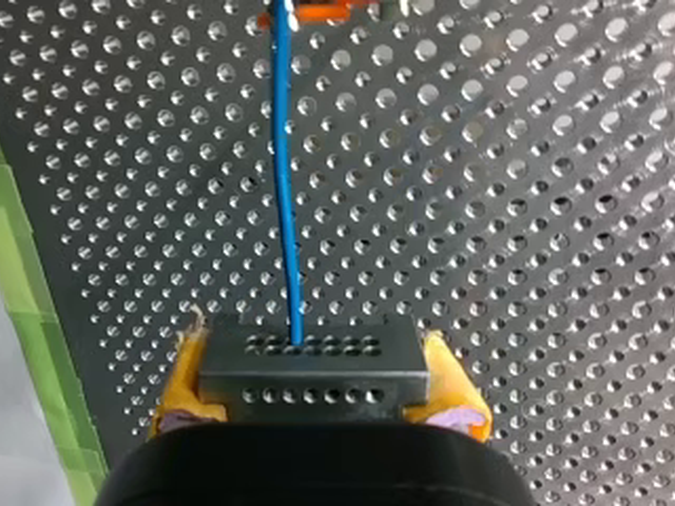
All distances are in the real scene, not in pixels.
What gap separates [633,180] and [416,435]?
0.267 metres

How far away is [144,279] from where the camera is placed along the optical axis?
1.301ft

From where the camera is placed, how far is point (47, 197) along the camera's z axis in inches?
15.07

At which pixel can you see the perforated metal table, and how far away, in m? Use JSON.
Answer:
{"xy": [536, 211], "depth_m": 0.322}

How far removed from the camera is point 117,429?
1.537ft

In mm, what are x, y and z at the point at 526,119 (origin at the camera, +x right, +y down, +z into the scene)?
(87, -62, 303)

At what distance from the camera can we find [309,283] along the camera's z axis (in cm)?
37.1

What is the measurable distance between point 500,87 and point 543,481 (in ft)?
0.815

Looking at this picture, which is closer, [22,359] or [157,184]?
[157,184]

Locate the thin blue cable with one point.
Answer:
(279, 159)

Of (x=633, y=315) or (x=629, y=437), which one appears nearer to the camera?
(x=633, y=315)

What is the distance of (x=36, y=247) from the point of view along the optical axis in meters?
0.403

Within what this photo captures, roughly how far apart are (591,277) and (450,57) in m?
0.133

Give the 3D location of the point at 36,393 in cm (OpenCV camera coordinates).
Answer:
(-22.9, 10.7, 47.2)

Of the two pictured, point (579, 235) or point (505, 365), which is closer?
point (579, 235)

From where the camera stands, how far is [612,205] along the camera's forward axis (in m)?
0.316

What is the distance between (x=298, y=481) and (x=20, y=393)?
1.570 feet

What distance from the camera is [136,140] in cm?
35.1

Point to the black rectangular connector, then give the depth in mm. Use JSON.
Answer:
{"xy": [313, 365], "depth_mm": 113}

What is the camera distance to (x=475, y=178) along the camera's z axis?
1.055ft
